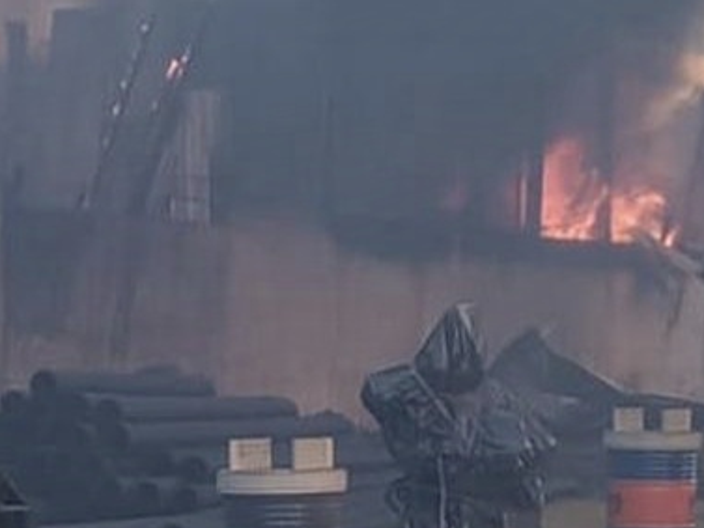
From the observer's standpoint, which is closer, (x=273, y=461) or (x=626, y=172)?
(x=273, y=461)

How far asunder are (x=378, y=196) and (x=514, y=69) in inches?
94.4

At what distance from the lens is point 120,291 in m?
24.1

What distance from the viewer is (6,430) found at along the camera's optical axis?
1895 cm

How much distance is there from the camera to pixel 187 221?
84.3 ft

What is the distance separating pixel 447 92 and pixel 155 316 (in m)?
6.77

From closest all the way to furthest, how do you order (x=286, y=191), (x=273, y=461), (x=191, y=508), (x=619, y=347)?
(x=273, y=461) → (x=191, y=508) → (x=286, y=191) → (x=619, y=347)

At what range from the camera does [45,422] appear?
18826 mm

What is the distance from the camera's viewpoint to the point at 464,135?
100 feet

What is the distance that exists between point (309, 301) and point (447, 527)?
1427 centimetres

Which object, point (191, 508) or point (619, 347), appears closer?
point (191, 508)

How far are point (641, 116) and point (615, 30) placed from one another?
15.5 ft

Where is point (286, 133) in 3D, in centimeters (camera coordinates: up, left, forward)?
(155, 77, 2877)

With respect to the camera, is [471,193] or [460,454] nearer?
[460,454]

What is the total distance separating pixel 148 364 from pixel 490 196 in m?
8.75

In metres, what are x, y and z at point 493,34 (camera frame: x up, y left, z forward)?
(2.76, -1.71, 29.21)

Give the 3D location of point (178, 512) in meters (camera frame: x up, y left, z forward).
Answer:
(-1.81, 1.27, 17.80)

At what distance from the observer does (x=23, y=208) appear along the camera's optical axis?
2321 cm

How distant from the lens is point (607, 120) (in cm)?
3349

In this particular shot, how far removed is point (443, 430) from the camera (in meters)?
12.9

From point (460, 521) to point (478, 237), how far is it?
1769cm

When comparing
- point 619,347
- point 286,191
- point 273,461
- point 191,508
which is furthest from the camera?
point 619,347

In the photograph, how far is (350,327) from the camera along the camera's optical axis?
27690mm
